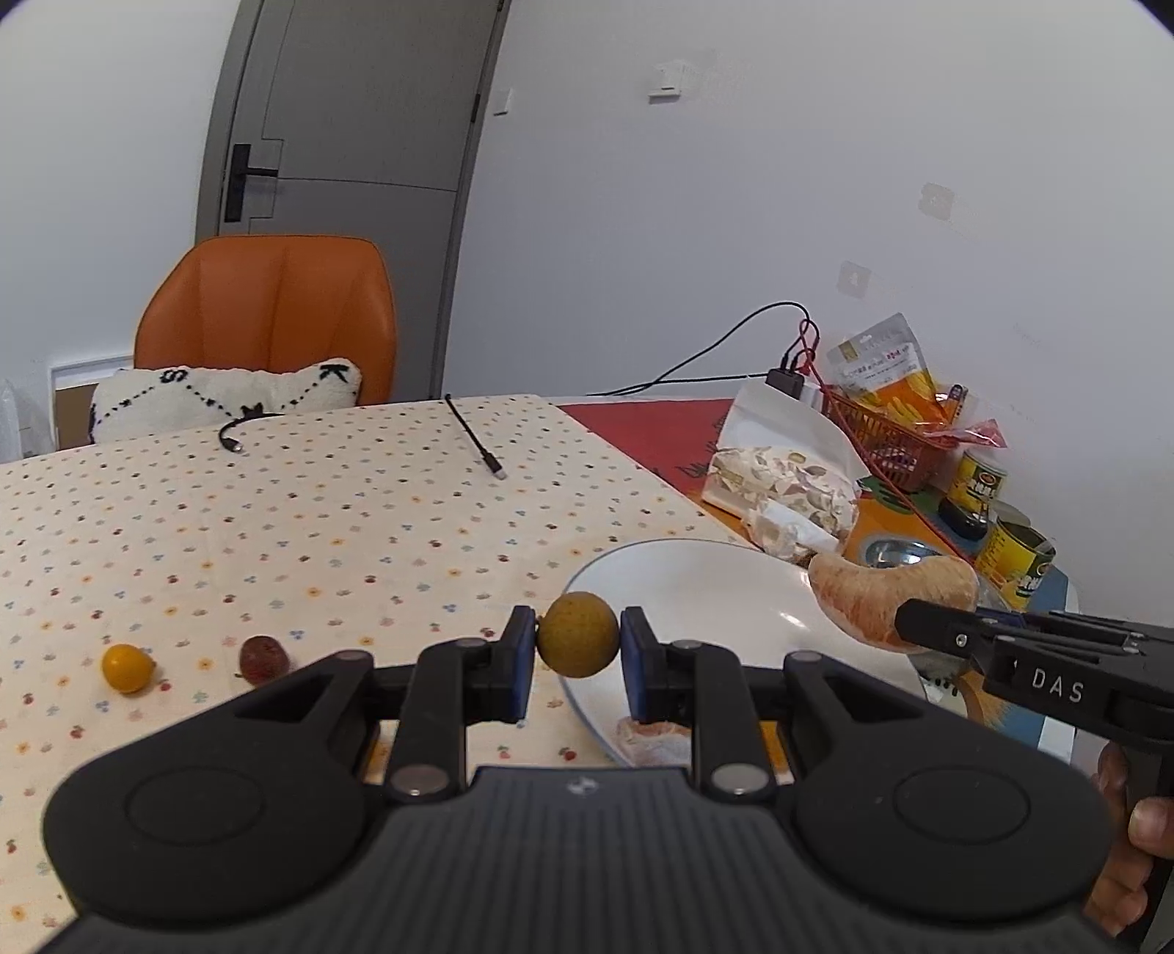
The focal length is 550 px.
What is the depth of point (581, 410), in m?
0.652
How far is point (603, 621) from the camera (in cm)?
14.1
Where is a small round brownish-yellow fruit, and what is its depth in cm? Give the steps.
Location: (578, 633)
Opposite edges: (578, 591), (578, 679)
Size in pixels = 679 − 591 = 88 px
Real size ≈ 2.4 cm
Distance from the camera = focal length × real size ÷ size in pixels = 550 × 2.4 ÷ 88 = 15.0 cm
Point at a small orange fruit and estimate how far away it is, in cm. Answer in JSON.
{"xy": [127, 666], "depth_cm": 17.5}
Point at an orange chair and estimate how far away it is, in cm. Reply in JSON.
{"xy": [272, 316], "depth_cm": 78.4}
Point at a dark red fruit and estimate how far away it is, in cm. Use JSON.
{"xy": [261, 659], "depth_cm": 20.8}
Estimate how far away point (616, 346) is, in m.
1.206
